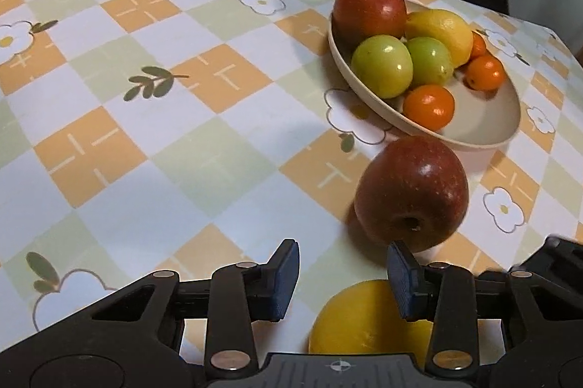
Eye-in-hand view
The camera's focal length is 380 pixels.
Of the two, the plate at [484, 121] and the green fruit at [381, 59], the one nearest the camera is the green fruit.
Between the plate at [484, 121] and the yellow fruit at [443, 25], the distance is 9.8 cm.
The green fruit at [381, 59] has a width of 4.8 cm.
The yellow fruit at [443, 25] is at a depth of 31.5 cm.
